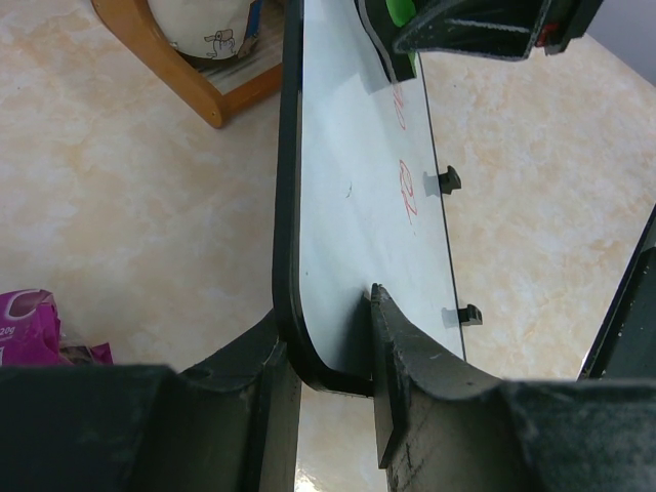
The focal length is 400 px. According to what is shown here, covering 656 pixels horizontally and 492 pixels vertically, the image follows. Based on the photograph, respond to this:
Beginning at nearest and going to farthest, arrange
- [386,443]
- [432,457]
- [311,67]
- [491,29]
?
[432,457] → [386,443] → [311,67] → [491,29]

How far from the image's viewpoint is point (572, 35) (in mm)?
213

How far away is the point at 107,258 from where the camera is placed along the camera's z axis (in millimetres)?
323

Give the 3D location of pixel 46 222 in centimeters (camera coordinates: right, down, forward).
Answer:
(-23.3, -1.9, 32.2)

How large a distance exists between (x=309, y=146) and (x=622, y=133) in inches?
25.22

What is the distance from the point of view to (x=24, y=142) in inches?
13.55

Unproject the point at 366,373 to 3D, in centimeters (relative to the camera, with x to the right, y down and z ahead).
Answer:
(1.1, 4.0, 12.7)

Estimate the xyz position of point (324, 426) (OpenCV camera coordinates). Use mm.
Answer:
(-7, 143, 316)

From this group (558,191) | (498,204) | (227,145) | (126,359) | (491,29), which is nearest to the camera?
(491,29)

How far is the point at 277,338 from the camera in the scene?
0.10 metres

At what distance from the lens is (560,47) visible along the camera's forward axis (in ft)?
0.72

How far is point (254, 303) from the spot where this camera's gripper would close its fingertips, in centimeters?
20.4

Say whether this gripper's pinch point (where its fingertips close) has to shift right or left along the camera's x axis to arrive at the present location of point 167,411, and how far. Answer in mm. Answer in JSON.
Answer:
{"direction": "left", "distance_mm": 18}

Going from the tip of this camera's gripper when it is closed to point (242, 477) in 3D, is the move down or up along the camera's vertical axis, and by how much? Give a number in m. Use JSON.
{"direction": "down", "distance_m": 0.021}

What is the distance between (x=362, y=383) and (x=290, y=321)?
0.04 m

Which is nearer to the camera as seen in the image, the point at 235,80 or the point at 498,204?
the point at 235,80

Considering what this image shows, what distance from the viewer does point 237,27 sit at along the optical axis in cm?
37.2

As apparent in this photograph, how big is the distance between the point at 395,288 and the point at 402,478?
0.365 ft

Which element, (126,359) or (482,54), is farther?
(126,359)

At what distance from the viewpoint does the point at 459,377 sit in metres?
0.07

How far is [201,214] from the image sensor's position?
14.14 inches

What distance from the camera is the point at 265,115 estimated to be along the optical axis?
16.52 inches

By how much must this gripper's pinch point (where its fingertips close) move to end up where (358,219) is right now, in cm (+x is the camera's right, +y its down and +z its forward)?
(0.8, -2.9, 0.1)

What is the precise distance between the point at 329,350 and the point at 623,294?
481mm

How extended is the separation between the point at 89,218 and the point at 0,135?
4.34 inches

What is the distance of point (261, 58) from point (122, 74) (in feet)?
0.47

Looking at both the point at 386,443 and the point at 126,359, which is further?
the point at 126,359
